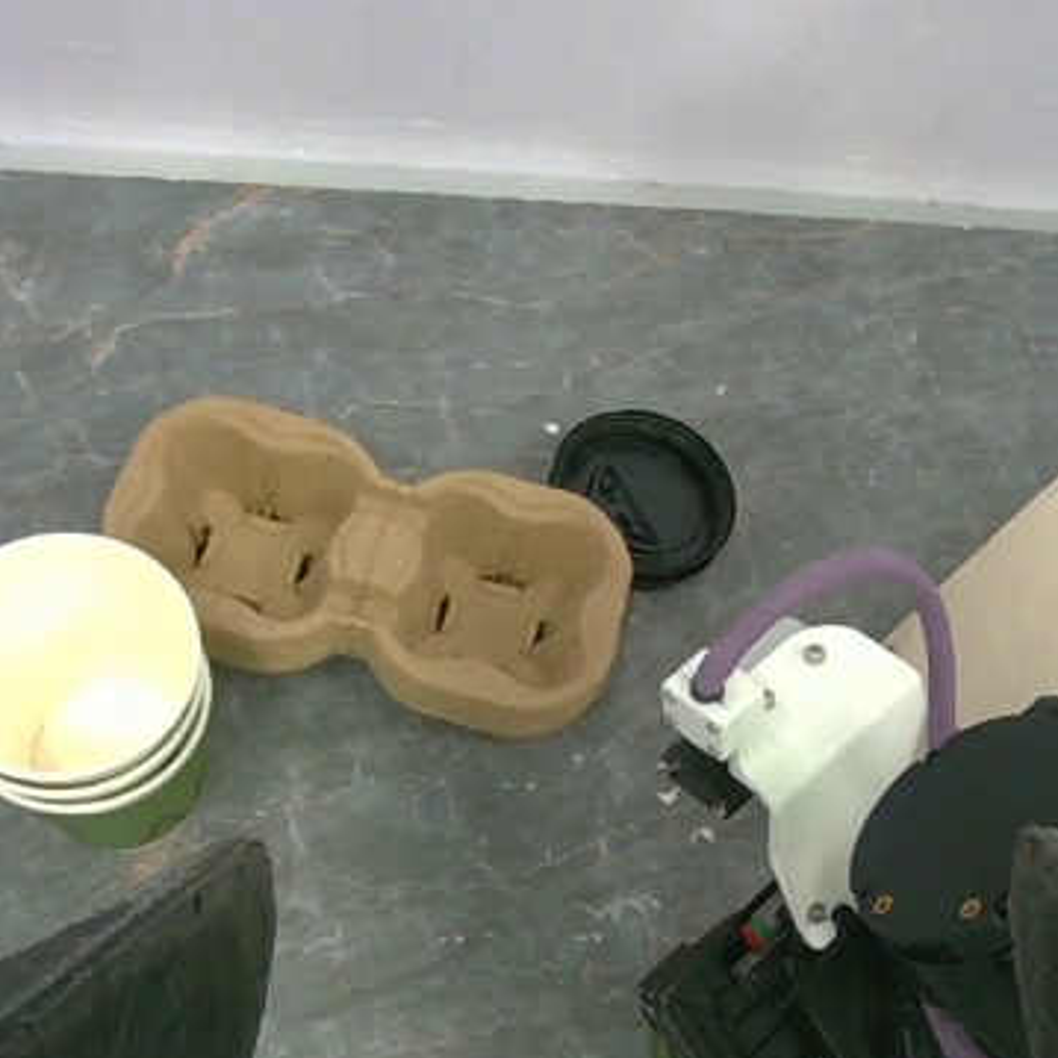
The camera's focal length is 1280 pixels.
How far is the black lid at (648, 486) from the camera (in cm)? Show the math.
True size: about 9.3 cm
Edge pixels: (593, 419), (711, 562)
Size in the image = sqrt((711 - 593)^2 + (562 - 419)^2) = 185 px
Distance = focal length * true size / size in the image = 1280 * 9.3 / 185 = 64.3 cm
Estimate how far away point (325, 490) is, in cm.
55.6
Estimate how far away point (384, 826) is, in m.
0.566
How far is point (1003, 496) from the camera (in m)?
0.708
